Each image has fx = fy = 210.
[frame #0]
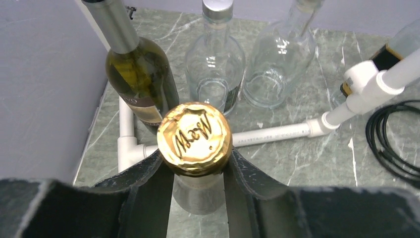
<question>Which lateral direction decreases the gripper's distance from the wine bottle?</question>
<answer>left</answer>
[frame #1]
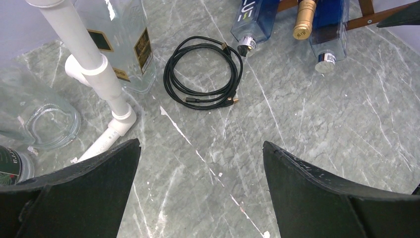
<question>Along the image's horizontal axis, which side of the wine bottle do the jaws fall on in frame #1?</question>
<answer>left</answer>
